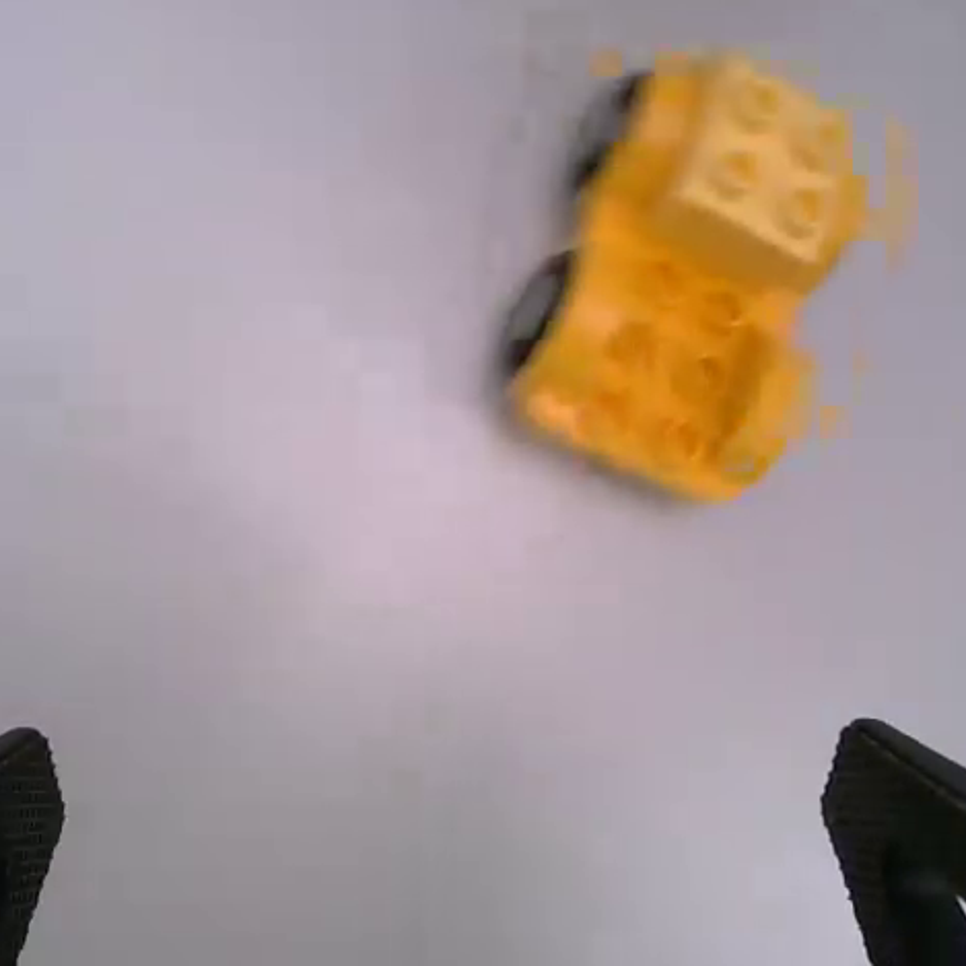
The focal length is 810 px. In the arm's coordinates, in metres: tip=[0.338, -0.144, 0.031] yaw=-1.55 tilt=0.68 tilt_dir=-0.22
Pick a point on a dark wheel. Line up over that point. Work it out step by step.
Dark wheel: pixel (536, 305)
Where the gripper would land: (381, 719)
Gap right in the picture: about 0.029 m
Gap up in the picture: about 0.082 m
Picture right, in the arm's axes = (cos(yaw), sin(yaw)) = (cos(-1.55), sin(-1.55)) = (0.021, -1.000)
Picture up, in the arm's axes = (-sin(yaw), cos(yaw)) = (1.000, 0.021)
Move = gap right * picture right + gap up * picture up = 0.029 * (0.021, -1.000) + 0.082 * (1.000, 0.021) = (0.083, -0.027) m
Target = tip + move = (0.338, -0.144) + (0.083, -0.027) = (0.421, -0.171) m
Length of the move = sqrt(0.083^2 + (-0.027)^2) = 0.087 m
Lined up before moving (within 0.02 m)? 0.087 >= 0.02, so no
